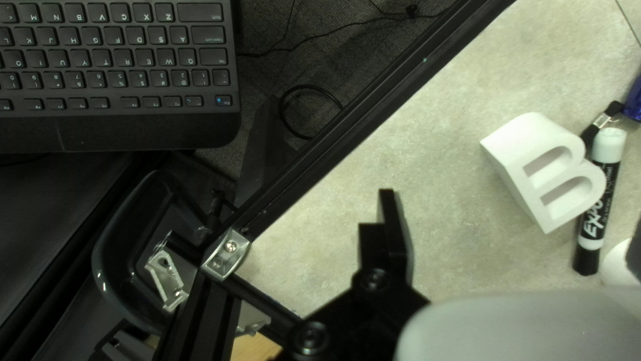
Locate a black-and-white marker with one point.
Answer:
(598, 205)

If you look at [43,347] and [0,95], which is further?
[43,347]

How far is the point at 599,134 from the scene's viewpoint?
27.8cm

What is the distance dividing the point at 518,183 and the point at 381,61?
35.08 inches

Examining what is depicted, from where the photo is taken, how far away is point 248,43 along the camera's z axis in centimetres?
107.6

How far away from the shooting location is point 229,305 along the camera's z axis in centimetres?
29.8

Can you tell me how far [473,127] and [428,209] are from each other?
67 millimetres

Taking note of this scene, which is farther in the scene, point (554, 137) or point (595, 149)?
point (595, 149)

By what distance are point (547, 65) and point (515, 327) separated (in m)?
0.242

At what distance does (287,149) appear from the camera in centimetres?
100.1

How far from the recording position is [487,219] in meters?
0.315

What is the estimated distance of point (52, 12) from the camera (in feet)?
1.282

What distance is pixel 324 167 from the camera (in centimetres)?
29.0

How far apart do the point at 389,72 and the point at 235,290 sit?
0.186 meters

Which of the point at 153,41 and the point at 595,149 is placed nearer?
the point at 595,149

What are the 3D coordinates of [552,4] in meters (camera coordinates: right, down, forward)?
(0.137, -0.104, 0.249)

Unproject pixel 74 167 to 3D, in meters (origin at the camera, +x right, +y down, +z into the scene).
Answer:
(-0.475, -0.025, 0.844)

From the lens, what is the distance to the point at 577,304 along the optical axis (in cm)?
7.6
